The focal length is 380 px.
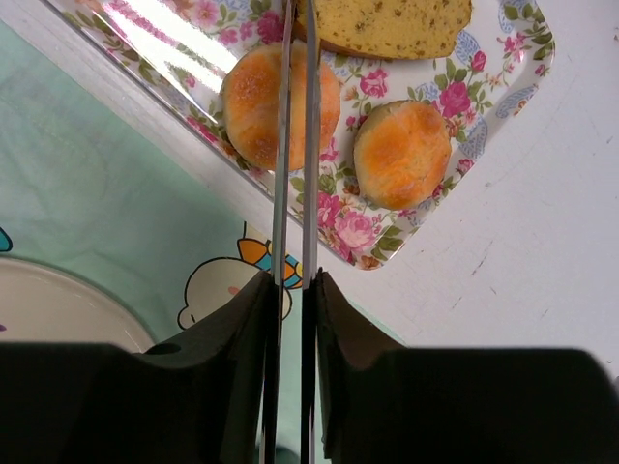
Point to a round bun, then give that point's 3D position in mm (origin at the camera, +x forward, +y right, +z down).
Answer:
[247, 107], at (193, -32, -66)

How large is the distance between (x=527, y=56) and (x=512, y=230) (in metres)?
0.14

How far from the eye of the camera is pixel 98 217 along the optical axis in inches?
8.45

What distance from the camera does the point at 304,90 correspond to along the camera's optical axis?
0.20 meters

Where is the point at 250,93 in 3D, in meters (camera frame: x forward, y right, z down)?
(0.192, -0.030, -0.073)

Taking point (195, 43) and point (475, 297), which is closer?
point (195, 43)

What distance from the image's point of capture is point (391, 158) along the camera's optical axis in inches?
8.76

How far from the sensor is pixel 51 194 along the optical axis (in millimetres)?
204

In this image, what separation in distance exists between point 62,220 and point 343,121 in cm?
17.6

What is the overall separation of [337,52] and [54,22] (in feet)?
0.48

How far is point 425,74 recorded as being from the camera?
25.2 cm

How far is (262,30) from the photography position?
21.4 cm

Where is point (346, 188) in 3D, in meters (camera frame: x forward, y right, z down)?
(0.258, 0.025, -0.033)

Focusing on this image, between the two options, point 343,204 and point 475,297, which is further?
point 475,297

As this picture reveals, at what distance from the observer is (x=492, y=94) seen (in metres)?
0.27

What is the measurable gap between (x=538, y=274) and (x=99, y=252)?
35.6cm

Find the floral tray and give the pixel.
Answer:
(493, 87)

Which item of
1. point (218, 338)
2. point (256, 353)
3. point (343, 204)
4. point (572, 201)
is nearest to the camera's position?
point (218, 338)

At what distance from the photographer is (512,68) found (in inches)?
10.73
